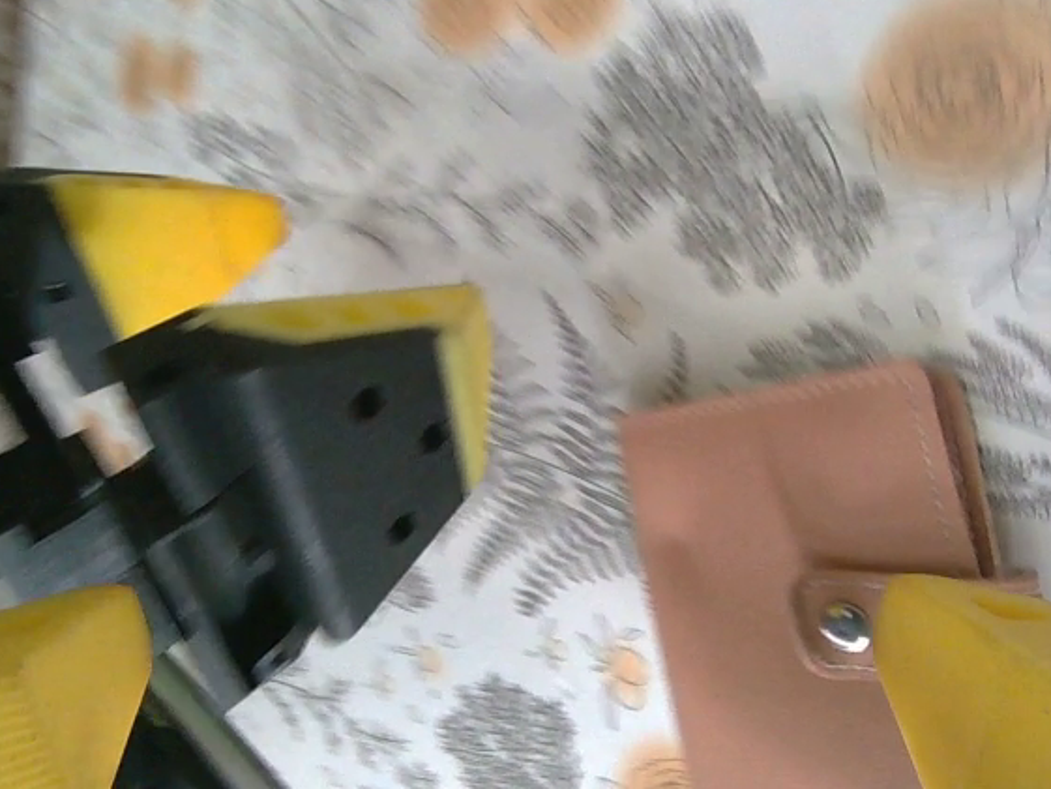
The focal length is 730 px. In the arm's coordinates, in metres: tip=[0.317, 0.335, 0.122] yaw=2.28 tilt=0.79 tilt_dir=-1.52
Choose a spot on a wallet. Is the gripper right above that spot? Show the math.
Wallet: at (780, 529)
Spot straight below the gripper: (760, 496)
Gap right in the picture ≈ 0.004 m
Gap up in the picture ≈ -0.006 m
Picture right, in the arm's axes = (cos(yaw), sin(yaw)) = (cos(2.28), sin(2.28)) = (-0.651, 0.759)
Picture up, in the arm's axes = (-sin(yaw), cos(yaw)) = (-0.759, -0.651)
Move = gap right × picture right + gap up × picture up = 0.004 × (-0.651, 0.759) + (-0.006) × (-0.759, -0.651) = (0.002, 0.007) m
Goal = tip + move = (0.317, 0.335) + (0.002, 0.007) = (0.319, 0.342) m
Length of the move = √(0.002² + 0.007²) = 0.007 m
Lined up (within 0.02 m)? 0.007 < 0.02, so yes
